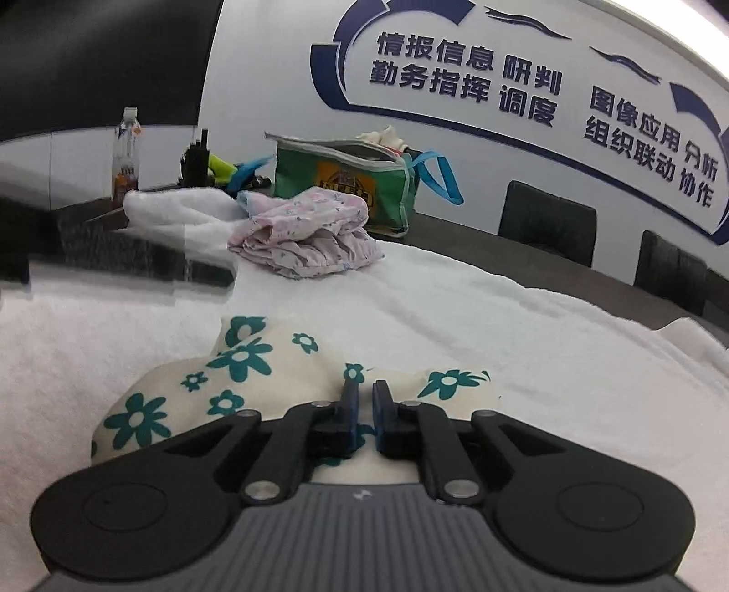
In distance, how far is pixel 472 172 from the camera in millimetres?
2195

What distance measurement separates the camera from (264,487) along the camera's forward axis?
0.200ft

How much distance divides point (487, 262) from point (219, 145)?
269.9cm

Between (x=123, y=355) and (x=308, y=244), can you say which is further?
(x=308, y=244)

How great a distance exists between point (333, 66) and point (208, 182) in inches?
85.33

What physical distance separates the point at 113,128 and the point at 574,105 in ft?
9.927

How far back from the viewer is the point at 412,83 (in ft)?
6.722

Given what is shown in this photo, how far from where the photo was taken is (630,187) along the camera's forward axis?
185.1 centimetres

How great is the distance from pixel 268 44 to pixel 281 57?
8.46 inches

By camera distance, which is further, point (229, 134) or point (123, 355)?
point (229, 134)

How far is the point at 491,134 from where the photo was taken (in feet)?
6.725

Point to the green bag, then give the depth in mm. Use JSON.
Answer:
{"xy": [346, 178], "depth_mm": 562}

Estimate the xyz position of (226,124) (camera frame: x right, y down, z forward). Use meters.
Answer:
(-1.131, -1.500, 2.281)

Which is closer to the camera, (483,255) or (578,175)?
(483,255)

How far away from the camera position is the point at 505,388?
257 millimetres

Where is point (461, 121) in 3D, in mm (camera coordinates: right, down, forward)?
(672, -1336, 2072)

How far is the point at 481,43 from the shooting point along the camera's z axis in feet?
5.829

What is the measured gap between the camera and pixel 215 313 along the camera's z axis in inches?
11.03

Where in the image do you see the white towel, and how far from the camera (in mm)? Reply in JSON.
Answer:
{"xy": [455, 318], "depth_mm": 354}
